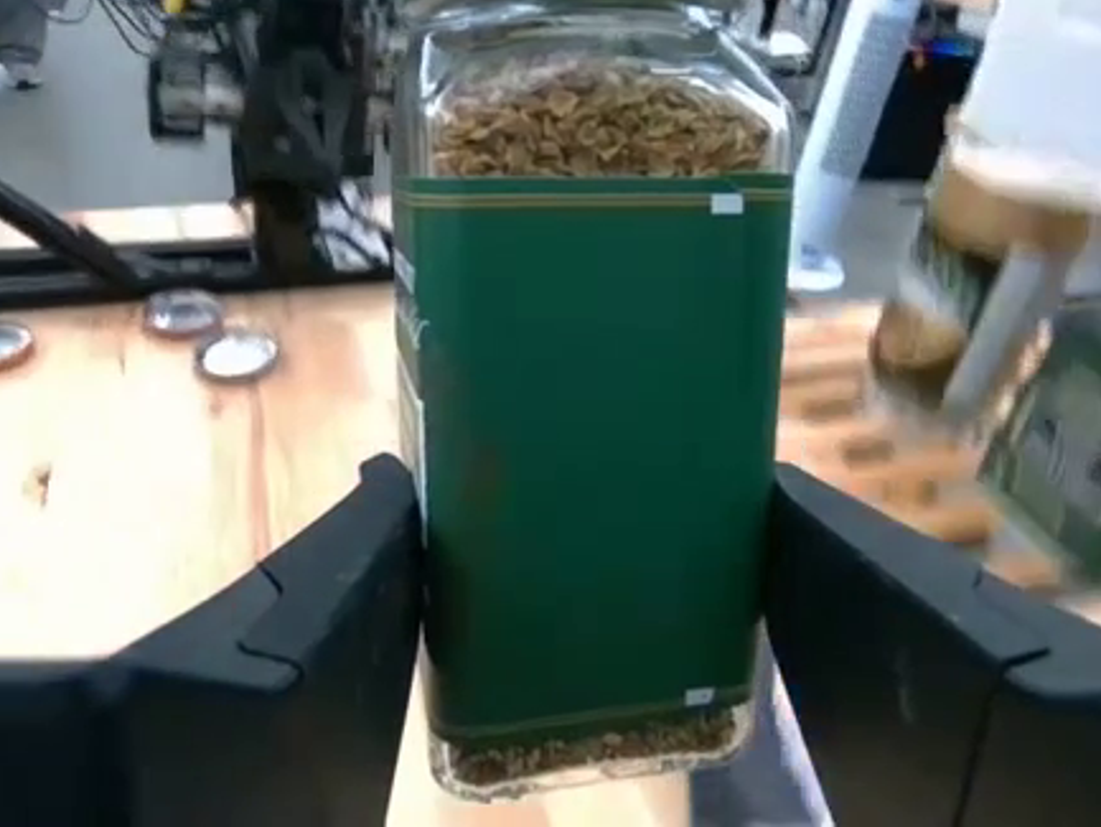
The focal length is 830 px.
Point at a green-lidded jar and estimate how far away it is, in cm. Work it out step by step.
Position in the image: (593, 141)
Edge pixels: (400, 367), (776, 379)
Apparent size = sqrt((776 - 400)^2 + (379 - 367)^2) = 376 px
Actual size ≈ 4.2 cm
Distance from the camera = focal length * actual size / apparent size = 830 * 4.2 / 376 = 9.3 cm
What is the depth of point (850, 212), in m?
2.909
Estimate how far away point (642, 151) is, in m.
0.086
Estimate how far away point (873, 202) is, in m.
3.034
